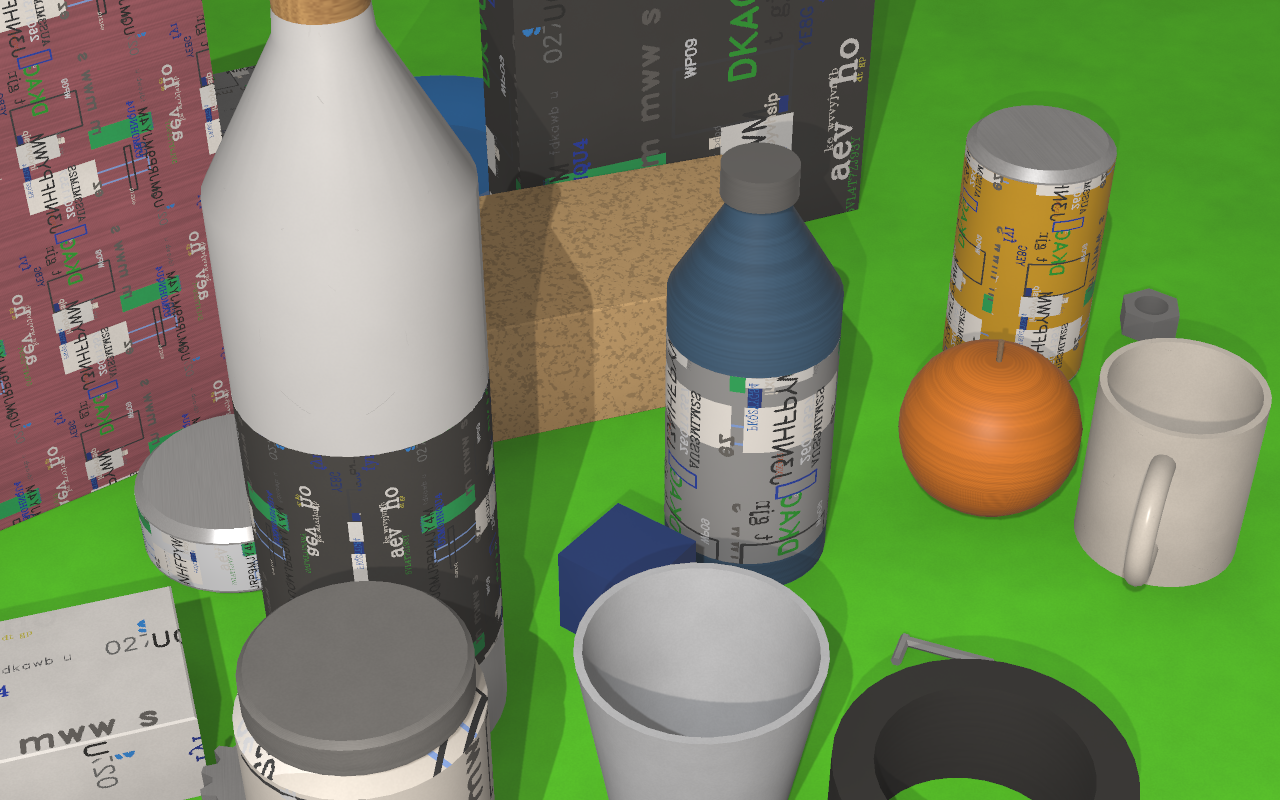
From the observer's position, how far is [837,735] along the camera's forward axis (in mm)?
689

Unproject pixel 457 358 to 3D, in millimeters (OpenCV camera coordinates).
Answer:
(-60, -14, 642)

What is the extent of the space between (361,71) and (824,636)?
0.815 ft

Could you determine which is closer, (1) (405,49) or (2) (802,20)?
(2) (802,20)

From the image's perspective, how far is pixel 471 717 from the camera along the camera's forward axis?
607 millimetres

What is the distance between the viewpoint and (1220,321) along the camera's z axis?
0.972 metres

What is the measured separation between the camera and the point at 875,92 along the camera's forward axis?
1157 millimetres

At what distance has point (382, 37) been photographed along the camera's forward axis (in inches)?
23.64

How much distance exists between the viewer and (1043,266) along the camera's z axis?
2.870ft

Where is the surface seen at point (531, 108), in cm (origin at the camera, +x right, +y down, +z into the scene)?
(-5.2, -13.8, 93.4)

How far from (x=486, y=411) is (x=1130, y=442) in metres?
0.273

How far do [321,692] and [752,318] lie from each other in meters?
0.234

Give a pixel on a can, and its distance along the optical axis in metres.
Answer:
[1030, 231], 0.865 metres

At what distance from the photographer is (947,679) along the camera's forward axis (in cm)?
71.0

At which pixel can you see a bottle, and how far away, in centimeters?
(752, 375), 75.0 centimeters

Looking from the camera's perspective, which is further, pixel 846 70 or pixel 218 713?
pixel 846 70

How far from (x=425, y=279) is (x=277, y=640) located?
121 millimetres

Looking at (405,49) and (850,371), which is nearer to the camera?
(850,371)

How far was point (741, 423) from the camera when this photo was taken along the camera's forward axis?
30.08 inches
